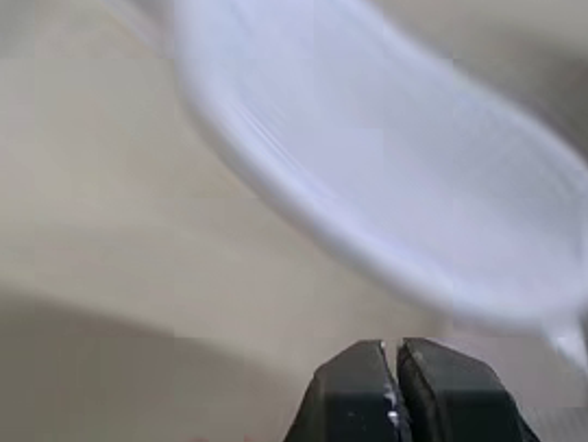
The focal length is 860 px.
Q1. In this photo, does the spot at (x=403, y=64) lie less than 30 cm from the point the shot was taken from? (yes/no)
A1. Yes

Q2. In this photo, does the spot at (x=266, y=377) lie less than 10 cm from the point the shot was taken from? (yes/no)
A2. No

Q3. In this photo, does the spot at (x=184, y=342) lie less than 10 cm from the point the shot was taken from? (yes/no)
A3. No

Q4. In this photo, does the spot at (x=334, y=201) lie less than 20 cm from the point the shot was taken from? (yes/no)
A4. Yes

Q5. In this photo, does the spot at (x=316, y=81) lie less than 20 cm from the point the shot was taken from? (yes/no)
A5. Yes

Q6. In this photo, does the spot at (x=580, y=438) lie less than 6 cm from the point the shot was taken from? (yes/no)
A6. No

